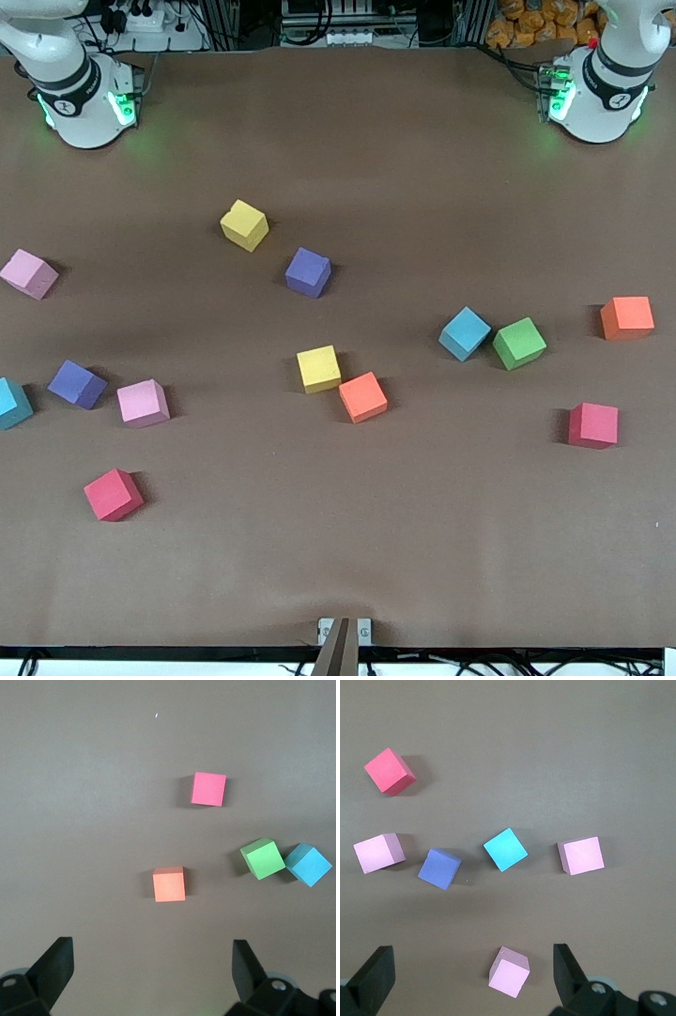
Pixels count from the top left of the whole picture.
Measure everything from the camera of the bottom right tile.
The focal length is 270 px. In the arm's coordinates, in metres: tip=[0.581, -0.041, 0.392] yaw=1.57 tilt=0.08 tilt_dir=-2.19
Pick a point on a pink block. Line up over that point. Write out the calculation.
Pink block: at (509, 973)
Going straight down, the gripper lands at: (496, 868)
Offset right in the image ≈ 0.023 m
Offset up in the image ≈ -0.200 m
Image right, in the arm's axes = (cos(yaw), sin(yaw)) = (cos(1.57), sin(1.57)) = (0.001, 1.000)
Image up, in the arm's axes = (-sin(yaw), cos(yaw)) = (-1.000, 0.001)
Move = offset right × image right + offset up × image up = 0.023 × (0.001, 1.000) + (-0.200) × (-1.000, 0.001) = (0.200, 0.023) m
Target = tip + move = (0.581, -0.041) + (0.200, 0.023) = (0.781, -0.018) m
Length of the move = √(0.200² + 0.023²) = 0.201 m
Lined up before moving (within 0.02 m)? 0.201 ≥ 0.02, so no
